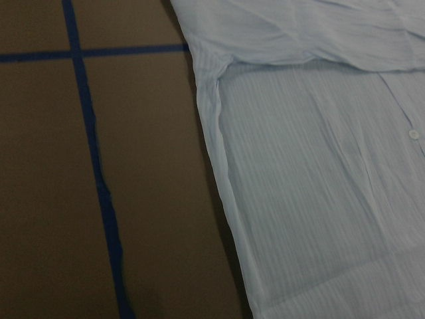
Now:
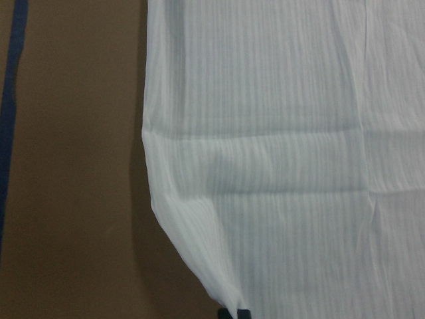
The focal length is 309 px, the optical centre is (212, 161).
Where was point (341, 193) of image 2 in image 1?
[396, 310]
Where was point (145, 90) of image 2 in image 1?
[238, 266]
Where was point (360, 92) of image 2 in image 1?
[380, 223]
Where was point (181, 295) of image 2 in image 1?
out of view
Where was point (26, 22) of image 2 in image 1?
[121, 227]
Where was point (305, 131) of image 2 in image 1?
[358, 267]
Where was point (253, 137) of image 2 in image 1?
[326, 282]
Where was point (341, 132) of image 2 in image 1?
[380, 260]
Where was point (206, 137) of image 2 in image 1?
[295, 294]
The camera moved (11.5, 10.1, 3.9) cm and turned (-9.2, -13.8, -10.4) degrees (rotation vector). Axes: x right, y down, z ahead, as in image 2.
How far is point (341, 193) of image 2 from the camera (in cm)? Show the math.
In image 1: (396, 310)
Lens distortion: small
Without the rotation = (396, 310) rotated by (9.2, 13.8, 10.4) degrees = (463, 313)
Parallax in x = 463 − 341 = 122 px
Pixels from centre = 463 − 212 = 251 px
Depth = (focal length × move right − pixels from centre × move ahead) ÷ parallax = (309 × 11.5 − 251 × 3.9) ÷ 122 = (3553.5 − 978.9) ÷ 122 = 2574.6 ÷ 122 = 21.1 cm
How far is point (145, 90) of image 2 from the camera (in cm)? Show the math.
In image 1: (238, 266)
Lens distortion: small
Without the rotation = (238, 266) rotated by (9.2, 13.8, 10.4) degrees = (298, 226)
Parallax in x = 298 − 145 = 153 px
Pixels from centre = 298 − 212 = 86 px
Depth = (focal length × move right − pixels from centre × move ahead) ÷ parallax = (309 × 11.5 − 86 × 3.9) ÷ 153 = (3553.5 − 335.4) ÷ 153 = 3218.1 ÷ 153 = 21.0 cm
